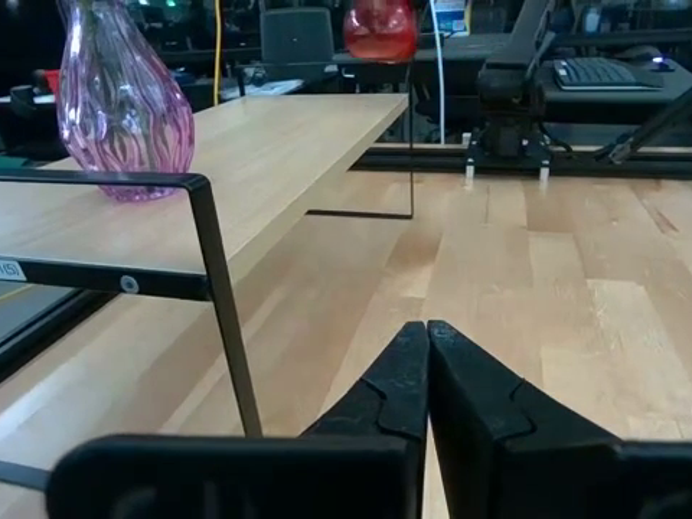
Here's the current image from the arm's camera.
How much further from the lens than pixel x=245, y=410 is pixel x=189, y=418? ~11.7 centimeters.
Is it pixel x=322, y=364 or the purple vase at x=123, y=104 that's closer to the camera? The purple vase at x=123, y=104.
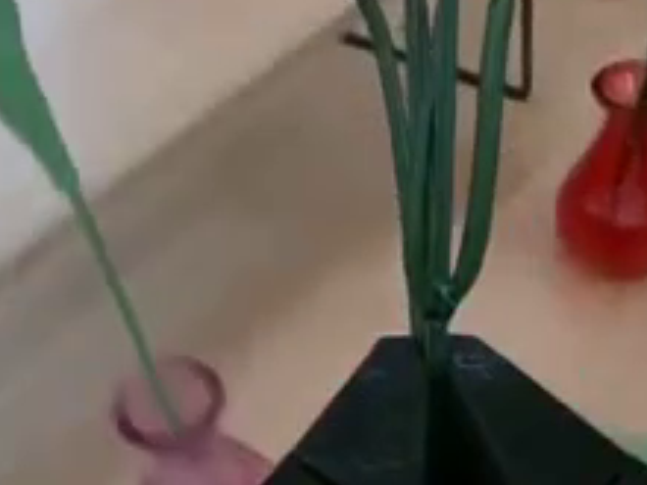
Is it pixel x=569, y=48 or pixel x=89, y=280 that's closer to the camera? Pixel x=89, y=280.
